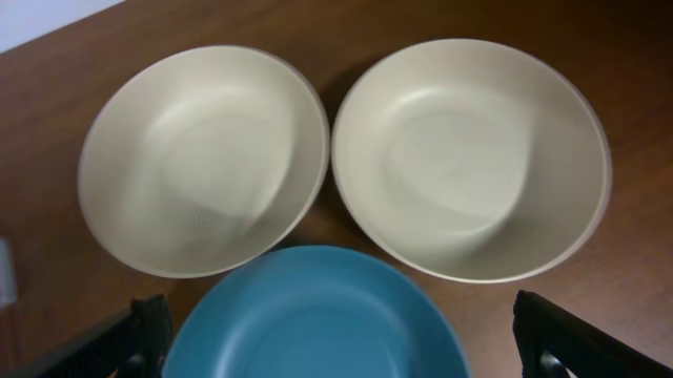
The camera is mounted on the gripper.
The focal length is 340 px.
[INFO] distance to point [26, 264] minus distance to point [139, 251]: 4 cm
[INFO] estimated depth of point [192, 246]: 29 cm
[INFO] point [341, 187] depth estimate: 25 cm
